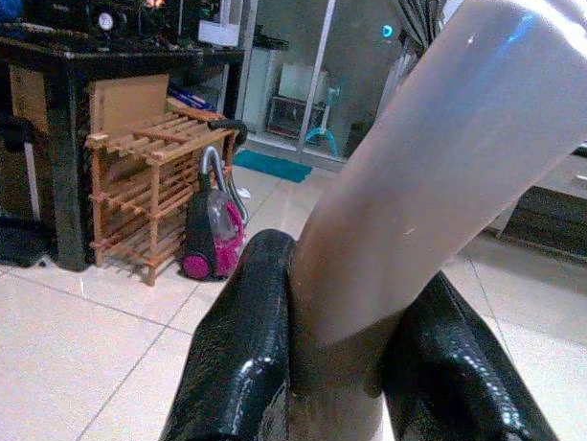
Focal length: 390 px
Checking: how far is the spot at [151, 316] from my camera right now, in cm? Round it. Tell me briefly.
The depth of the spot at [151, 316] is 109 centimeters.
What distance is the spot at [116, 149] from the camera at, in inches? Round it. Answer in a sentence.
The spot at [116, 149] has a depth from the camera of 41 inches.
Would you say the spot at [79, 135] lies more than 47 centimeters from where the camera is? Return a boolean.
True
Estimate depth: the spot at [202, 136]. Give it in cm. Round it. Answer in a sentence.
Measured from the camera, the spot at [202, 136] is 124 centimeters away.
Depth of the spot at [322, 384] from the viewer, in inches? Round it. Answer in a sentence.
Seen from the camera, the spot at [322, 384] lies at a depth of 3 inches.
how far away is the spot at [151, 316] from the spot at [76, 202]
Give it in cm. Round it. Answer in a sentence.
A straight line from the spot at [76, 202] to the spot at [151, 316] would be 38 centimeters long.
